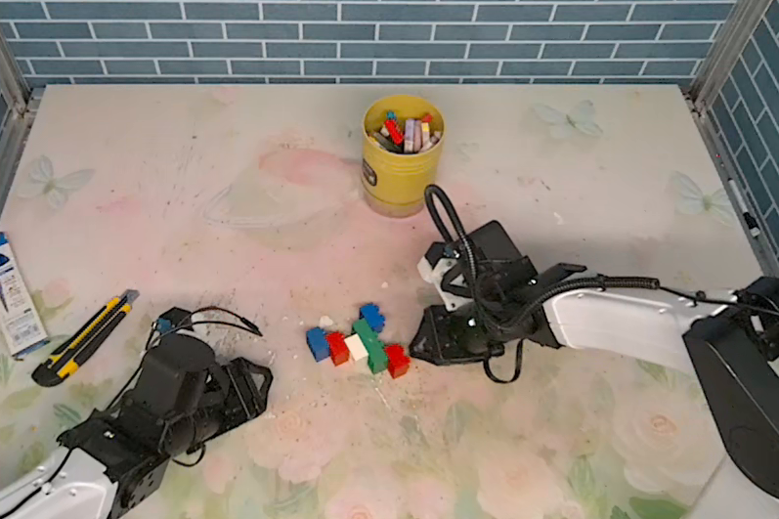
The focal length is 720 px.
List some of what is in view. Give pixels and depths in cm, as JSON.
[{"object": "green lego plate", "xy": [373, 344], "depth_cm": 90.9}, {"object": "white blue pen box", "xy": [15, 308], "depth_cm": 95.9}, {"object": "yellow black utility knife", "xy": [64, 362], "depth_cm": 90.5}]
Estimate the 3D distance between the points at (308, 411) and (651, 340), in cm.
45.7
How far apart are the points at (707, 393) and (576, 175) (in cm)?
65.4
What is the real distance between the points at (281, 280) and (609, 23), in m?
0.67
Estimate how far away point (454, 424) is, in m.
0.88
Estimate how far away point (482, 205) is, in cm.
109.3
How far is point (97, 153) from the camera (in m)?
1.15
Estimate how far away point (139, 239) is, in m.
1.05
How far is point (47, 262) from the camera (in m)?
1.02
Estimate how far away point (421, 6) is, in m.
1.13
